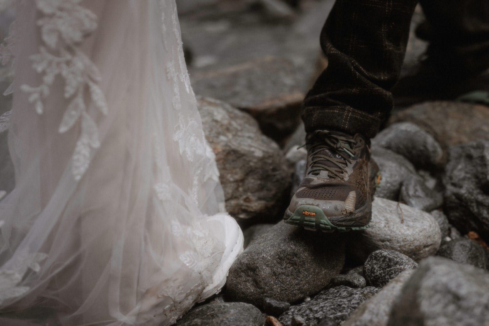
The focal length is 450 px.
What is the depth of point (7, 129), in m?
0.523
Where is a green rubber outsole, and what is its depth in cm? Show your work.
Location: (316, 220)
Edges: (284, 216), (368, 227)
Size in the image = sqrt((368 - 284)^2 + (227 - 216)^2) = 85 px
True size ≈ 10.3 cm
Depth = focal length * true size / size in the image = 450 * 10.3 / 85 = 54.5 cm
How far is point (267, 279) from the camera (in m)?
0.588
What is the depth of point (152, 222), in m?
0.502
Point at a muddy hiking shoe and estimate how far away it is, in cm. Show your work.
Location: (334, 184)
Edges: (321, 229), (349, 136)
Size in the image = sqrt((349 - 321)^2 + (229 - 136)^2) = 97 px
True size ≈ 13.1 cm
Depth = focal length * true size / size in the image = 450 * 13.1 / 97 = 60.8 cm
